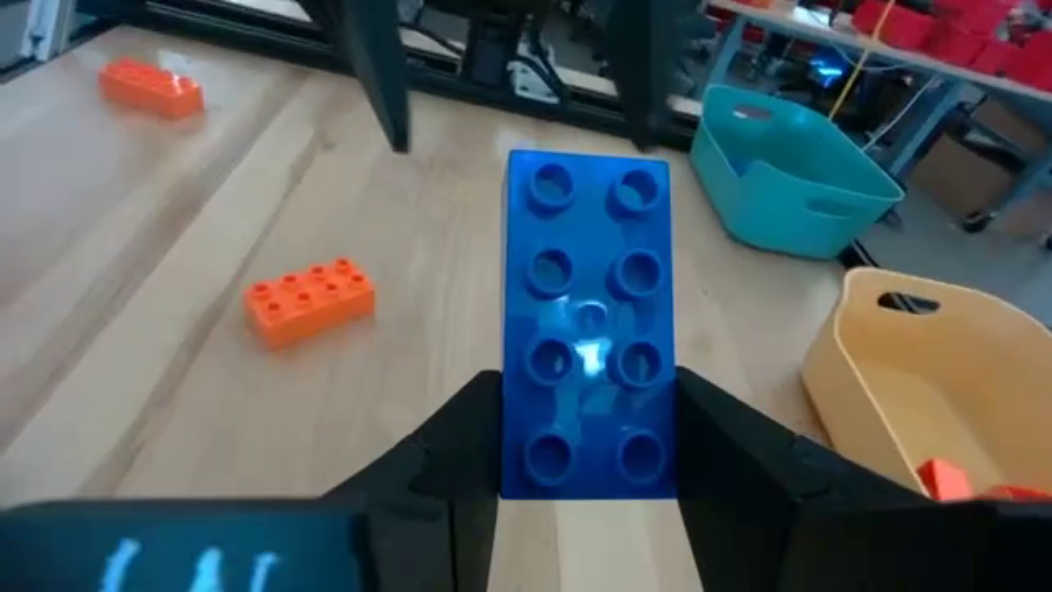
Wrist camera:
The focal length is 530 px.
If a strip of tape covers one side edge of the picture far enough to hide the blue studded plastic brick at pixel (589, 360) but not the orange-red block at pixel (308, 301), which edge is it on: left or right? right
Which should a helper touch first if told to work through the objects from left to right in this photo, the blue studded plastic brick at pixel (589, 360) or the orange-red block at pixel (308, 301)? the orange-red block
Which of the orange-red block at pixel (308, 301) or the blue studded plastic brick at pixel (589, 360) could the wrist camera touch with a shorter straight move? the blue studded plastic brick
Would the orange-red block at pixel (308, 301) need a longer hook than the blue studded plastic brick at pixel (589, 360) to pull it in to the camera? yes
